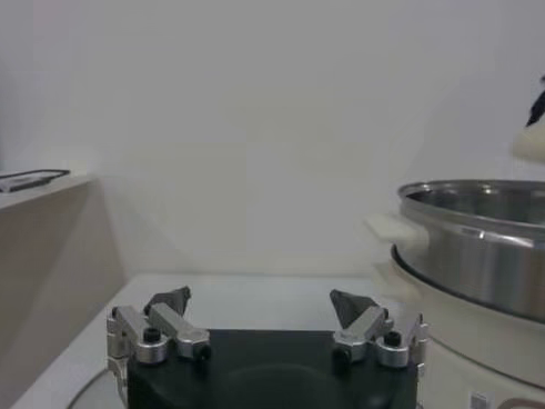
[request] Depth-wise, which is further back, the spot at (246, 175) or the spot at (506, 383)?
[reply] the spot at (246, 175)
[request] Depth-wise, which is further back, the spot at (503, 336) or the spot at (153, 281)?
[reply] the spot at (153, 281)
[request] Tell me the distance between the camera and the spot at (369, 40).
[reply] 0.66 m
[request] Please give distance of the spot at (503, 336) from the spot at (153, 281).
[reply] 0.57 m
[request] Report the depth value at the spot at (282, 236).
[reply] 0.72 m
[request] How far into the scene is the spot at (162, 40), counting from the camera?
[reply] 0.65 m
